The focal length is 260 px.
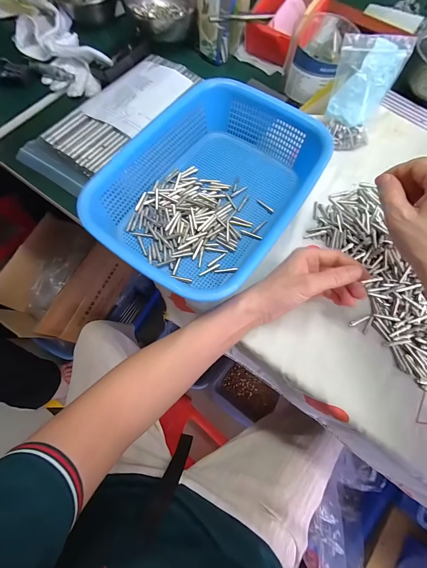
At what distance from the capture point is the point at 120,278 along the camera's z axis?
812 mm

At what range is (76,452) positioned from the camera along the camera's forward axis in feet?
0.740

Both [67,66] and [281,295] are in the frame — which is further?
[67,66]

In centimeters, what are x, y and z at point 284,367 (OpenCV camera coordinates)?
(8.1, 9.5, 30.0)

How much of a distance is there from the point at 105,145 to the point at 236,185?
200 mm

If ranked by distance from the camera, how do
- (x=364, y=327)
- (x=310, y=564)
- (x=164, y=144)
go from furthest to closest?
(x=310, y=564) > (x=164, y=144) > (x=364, y=327)

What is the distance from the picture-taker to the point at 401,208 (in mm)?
222

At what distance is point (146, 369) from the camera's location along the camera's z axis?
0.264m

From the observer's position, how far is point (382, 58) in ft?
1.109

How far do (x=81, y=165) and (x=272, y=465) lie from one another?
1.859 ft

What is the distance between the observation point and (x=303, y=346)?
12.07 inches

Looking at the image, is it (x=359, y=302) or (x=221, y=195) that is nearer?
(x=359, y=302)

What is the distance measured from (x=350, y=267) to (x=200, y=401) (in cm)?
75.8

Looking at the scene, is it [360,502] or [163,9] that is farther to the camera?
[360,502]

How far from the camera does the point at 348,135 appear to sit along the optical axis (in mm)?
395

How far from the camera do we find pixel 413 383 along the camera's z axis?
0.966ft

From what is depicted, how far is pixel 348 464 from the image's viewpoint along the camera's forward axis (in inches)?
30.48

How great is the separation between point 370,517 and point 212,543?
75.2 cm

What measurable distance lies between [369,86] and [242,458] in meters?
0.620

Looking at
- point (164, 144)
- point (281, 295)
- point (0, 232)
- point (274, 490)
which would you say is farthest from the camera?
point (0, 232)

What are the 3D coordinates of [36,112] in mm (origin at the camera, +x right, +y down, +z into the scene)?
(-291, -282, 433)

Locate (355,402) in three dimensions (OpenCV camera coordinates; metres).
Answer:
(0.156, 0.131, 0.290)

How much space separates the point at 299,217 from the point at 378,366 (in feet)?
0.687
